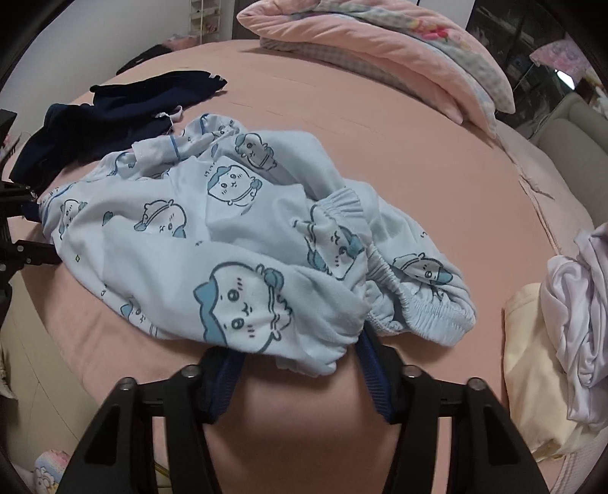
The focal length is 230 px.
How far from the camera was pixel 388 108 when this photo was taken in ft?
1.316

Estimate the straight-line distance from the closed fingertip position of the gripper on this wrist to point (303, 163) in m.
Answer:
0.095

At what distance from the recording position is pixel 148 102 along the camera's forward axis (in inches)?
9.47

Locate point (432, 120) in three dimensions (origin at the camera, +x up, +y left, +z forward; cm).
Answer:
(34.8, -31.8, 43.4)

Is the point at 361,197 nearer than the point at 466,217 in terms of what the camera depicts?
Yes

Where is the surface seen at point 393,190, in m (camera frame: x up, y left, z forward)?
(0.078, -0.099, 0.235)

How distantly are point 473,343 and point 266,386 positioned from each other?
0.546 ft

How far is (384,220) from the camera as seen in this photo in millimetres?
142

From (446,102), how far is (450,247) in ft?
1.928

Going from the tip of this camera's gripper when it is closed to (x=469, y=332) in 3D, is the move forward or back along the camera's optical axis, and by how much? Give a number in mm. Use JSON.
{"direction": "forward", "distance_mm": 24}

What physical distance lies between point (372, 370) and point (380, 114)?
0.447 meters

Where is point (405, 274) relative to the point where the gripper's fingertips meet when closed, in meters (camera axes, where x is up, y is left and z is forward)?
(0.029, -0.061, 0.004)

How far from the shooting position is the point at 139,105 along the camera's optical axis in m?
0.229

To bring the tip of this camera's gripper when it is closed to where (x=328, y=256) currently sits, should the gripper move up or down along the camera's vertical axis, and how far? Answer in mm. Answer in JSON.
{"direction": "up", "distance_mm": 39}

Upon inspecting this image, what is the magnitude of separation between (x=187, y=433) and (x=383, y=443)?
12.1 cm

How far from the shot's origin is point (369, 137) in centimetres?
29.8

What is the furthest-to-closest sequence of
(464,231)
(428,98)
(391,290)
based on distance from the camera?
(428,98) > (464,231) > (391,290)

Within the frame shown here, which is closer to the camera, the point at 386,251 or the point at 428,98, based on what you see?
the point at 386,251

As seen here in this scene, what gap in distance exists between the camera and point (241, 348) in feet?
0.287

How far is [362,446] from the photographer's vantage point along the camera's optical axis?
0.343 ft

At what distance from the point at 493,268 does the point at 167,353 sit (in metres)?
0.314

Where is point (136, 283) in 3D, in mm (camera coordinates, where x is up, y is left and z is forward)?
(-12, 91, 104)

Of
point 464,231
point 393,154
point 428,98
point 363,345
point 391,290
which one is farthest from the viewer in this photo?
point 428,98

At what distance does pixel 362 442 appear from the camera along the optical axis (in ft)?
0.348

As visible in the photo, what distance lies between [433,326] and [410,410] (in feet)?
0.232

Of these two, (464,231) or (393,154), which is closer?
(464,231)

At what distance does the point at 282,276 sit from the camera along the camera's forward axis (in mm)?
95
